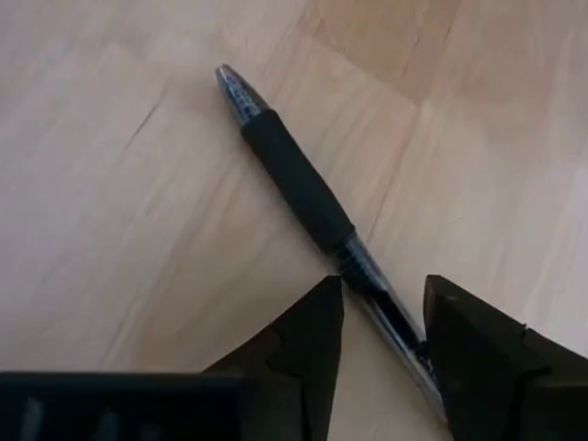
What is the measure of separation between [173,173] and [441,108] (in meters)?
0.066

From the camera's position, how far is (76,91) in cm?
7.7

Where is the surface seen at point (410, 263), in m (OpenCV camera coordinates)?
(0.028, 0.010, 0.092)

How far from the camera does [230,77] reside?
8.4 centimetres

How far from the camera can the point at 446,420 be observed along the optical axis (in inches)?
3.61

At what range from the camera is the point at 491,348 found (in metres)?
0.064

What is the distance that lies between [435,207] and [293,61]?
0.048m

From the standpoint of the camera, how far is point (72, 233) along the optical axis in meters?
0.076

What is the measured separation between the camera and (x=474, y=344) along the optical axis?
0.069 meters

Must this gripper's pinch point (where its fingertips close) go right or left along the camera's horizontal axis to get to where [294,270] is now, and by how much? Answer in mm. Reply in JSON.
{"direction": "left", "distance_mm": 21}

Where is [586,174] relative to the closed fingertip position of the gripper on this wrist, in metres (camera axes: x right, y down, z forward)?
(0.064, -0.034, 0.000)

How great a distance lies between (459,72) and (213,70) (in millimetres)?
62

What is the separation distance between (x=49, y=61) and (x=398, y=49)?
0.074m

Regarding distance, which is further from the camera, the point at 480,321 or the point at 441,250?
the point at 441,250

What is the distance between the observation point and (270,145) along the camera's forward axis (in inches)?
3.30

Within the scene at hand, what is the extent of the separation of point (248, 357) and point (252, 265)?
2.5cm

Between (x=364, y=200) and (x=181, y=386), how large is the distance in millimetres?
64

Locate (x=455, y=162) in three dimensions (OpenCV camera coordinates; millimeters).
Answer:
(41, -15, 97)

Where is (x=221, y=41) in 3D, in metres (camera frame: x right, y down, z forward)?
(-0.015, -0.038, 0.086)

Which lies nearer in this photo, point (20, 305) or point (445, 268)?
point (20, 305)

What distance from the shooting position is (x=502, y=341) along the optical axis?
0.064 metres

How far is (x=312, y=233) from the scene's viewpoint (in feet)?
0.280

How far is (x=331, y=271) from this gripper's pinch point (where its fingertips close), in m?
0.025

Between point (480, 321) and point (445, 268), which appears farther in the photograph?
point (445, 268)
